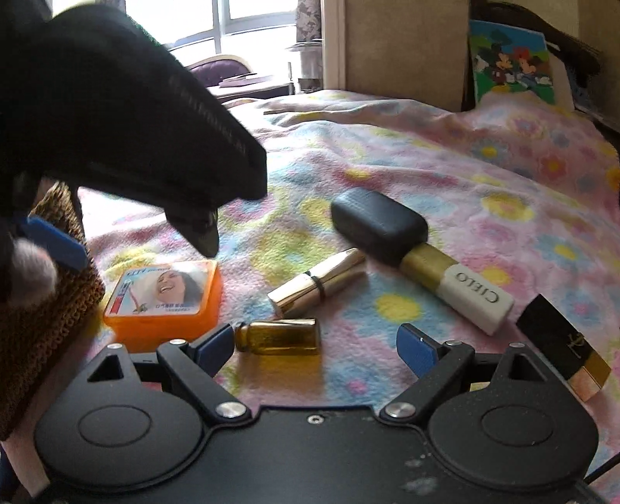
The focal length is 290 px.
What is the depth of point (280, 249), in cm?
23.4
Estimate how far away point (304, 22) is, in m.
1.061
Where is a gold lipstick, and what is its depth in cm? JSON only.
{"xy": [310, 287], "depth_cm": 18.6}
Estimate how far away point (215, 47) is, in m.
1.505
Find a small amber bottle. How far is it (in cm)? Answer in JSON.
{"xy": [291, 336], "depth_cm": 16.2}
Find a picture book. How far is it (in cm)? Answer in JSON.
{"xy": [508, 56], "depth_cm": 51.0}
